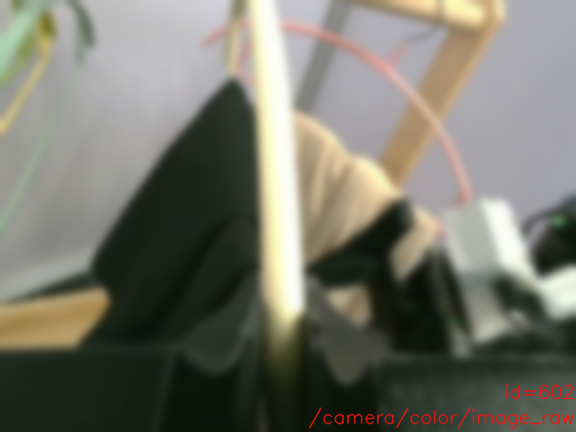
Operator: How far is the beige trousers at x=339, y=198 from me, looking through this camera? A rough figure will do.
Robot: approximately 51 centimeters
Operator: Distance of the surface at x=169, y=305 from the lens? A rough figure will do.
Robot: approximately 25 centimeters
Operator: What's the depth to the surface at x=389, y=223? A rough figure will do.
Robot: approximately 26 centimeters
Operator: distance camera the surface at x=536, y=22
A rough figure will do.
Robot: approximately 59 centimeters
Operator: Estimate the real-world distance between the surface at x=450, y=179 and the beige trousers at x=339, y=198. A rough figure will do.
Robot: approximately 35 centimeters
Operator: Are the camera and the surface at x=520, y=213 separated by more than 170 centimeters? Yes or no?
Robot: no
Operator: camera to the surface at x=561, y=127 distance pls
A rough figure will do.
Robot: approximately 61 centimeters
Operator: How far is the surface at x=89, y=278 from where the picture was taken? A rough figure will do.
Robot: approximately 71 centimeters
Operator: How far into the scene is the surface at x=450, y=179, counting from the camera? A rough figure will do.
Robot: approximately 76 centimeters
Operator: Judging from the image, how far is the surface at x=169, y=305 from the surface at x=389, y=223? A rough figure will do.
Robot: approximately 15 centimeters
